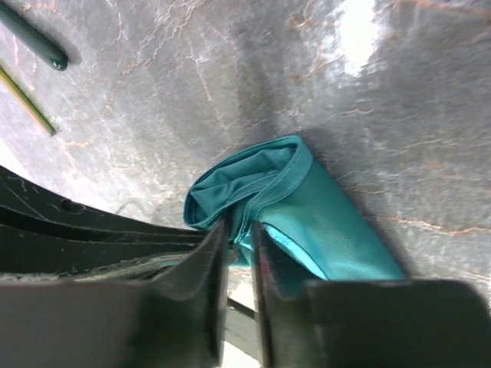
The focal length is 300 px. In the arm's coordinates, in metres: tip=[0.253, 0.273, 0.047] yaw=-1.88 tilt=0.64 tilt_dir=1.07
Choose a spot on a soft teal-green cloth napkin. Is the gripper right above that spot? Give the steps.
Soft teal-green cloth napkin: pixel (271, 183)
Going straight down, the gripper lands at: (240, 226)
Offset right in the image ≈ 0.010 m
Offset up in the image ≈ 0.026 m
Image right, in the arm's axes = (cos(yaw), sin(yaw)) = (cos(-1.88), sin(-1.88)) = (-0.304, -0.953)
Image up, in the arm's axes = (-sin(yaw), cos(yaw)) = (0.953, -0.304)
Move = offset right × image right + offset up × image up = 0.010 × (-0.304, -0.953) + 0.026 × (0.953, -0.304) = (0.022, -0.017) m
New position = tip + move = (0.253, 0.273) + (0.022, -0.017) = (0.275, 0.256) m
Length of the move = √(0.022² + (-0.017)²) = 0.028 m
Lined up (within 0.02 m)? 0.028 ≥ 0.02, so no
